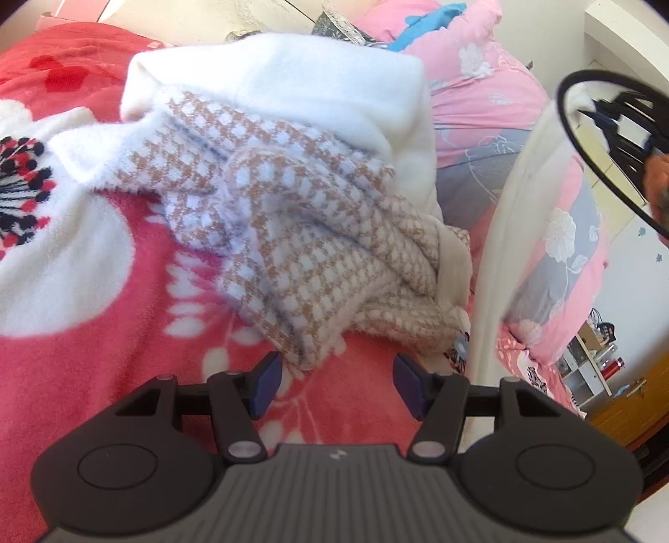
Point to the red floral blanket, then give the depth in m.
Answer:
(126, 343), 0.107 m

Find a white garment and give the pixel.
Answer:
[498,234]

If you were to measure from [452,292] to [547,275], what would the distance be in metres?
0.384

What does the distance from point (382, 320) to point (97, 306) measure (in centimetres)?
19.5

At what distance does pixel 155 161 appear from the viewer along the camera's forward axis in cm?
13.8

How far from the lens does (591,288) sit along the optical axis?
58.5 centimetres

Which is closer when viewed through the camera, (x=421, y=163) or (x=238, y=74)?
(x=238, y=74)

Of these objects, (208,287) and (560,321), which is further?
(560,321)

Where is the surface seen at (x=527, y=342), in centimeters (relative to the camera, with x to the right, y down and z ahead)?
(47.8, 14.1, 66.8)

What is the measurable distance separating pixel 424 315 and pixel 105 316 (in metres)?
0.257

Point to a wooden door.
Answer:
(627, 401)

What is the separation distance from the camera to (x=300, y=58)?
6.92 inches

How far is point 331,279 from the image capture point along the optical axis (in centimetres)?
17.9

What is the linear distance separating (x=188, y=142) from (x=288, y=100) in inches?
2.61

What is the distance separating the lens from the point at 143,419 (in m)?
0.062

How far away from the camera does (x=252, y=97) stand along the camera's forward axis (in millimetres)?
165

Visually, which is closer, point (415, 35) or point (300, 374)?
point (300, 374)

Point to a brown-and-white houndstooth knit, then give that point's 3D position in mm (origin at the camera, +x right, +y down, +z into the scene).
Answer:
(293, 234), at (-23, -27, 161)

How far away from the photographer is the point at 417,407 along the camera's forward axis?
10.2 cm

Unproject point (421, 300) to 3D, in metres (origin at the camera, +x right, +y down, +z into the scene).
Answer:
(0.086, 0.015, 0.308)

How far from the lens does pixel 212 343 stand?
143mm
